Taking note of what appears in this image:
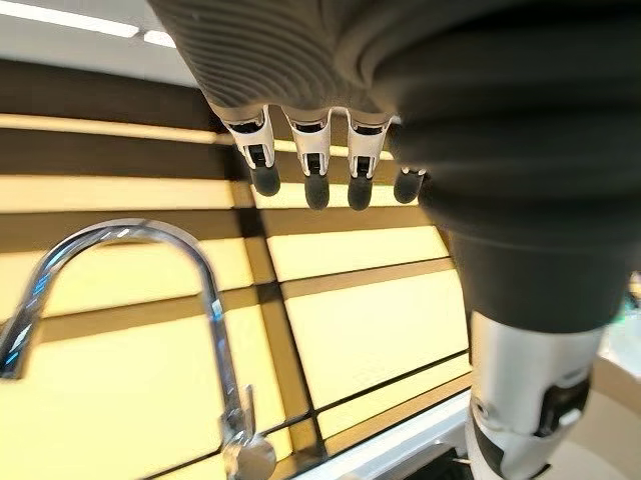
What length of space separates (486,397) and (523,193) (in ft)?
0.287

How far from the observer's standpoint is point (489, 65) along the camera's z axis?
52 mm

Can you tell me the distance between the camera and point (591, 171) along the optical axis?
0.055 metres

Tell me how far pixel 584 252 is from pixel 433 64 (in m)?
0.049

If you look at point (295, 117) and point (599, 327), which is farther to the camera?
point (295, 117)

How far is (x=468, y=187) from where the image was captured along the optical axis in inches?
2.80

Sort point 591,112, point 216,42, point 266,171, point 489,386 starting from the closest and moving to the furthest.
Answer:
point 591,112
point 216,42
point 489,386
point 266,171

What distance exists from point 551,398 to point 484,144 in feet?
0.326

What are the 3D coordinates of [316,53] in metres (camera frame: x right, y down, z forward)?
(-0.002, -0.047, 0.072)

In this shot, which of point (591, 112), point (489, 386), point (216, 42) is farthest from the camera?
point (489, 386)

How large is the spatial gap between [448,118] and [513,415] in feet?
0.378

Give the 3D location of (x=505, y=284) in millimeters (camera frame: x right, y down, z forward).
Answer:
(46, 7, 81)

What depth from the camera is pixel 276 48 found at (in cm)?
7.2

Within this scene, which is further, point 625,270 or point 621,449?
point 621,449

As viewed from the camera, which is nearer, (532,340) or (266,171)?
(532,340)

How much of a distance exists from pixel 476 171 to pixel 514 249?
0.022m

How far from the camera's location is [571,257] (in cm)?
7.0

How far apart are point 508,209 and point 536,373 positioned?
62mm

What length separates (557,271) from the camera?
0.072m

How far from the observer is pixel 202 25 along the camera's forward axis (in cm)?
6.9

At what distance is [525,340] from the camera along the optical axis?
0.089m

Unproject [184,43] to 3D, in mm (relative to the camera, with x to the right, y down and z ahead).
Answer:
(-35, -53, 77)

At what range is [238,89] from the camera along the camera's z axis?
3.54 inches
